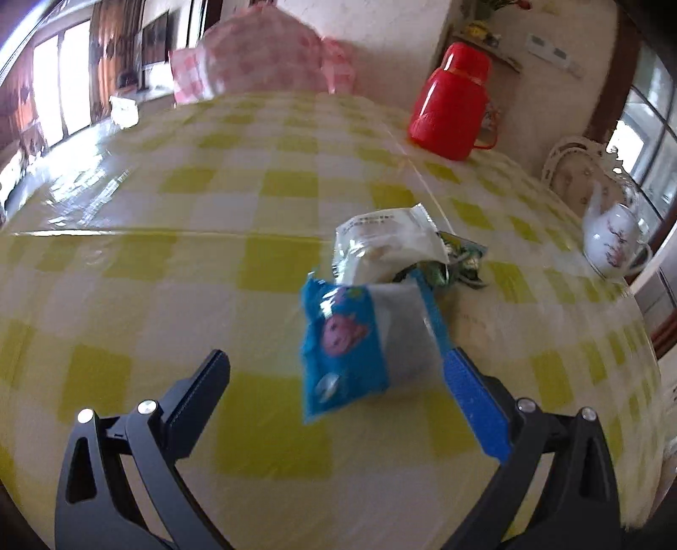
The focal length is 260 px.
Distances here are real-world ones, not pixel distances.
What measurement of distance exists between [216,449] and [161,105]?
304.6 centimetres

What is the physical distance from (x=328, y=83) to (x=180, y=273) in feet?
3.601

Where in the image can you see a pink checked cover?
(262, 59)

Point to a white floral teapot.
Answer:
(613, 241)

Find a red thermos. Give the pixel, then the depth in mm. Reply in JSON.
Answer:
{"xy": [452, 101], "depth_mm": 354}

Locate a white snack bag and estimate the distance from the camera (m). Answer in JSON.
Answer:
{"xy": [389, 245], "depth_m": 0.158}

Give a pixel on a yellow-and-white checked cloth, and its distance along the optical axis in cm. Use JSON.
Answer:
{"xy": [211, 253], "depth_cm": 17.4}

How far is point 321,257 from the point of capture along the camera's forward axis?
0.194 m

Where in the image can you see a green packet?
(460, 258)

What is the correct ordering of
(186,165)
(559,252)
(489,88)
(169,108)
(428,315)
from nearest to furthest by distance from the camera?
(428,315) < (186,165) < (559,252) < (169,108) < (489,88)

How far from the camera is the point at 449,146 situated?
0.413 meters

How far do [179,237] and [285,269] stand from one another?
9.3 centimetres

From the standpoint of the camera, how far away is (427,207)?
27.9 centimetres

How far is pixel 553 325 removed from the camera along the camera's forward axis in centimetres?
20.1

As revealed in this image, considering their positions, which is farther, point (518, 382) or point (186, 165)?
point (186, 165)

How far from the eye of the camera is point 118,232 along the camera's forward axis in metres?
0.167

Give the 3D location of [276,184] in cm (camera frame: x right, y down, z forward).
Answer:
(-6.2, -9.6, 24.7)

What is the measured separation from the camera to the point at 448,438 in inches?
4.79

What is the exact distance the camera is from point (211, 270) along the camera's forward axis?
0.543ft

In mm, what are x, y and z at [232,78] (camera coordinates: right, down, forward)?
(-381, -730, 684)

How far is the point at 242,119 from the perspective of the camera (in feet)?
1.238

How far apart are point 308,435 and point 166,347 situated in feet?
0.307

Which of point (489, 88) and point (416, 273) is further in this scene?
point (489, 88)
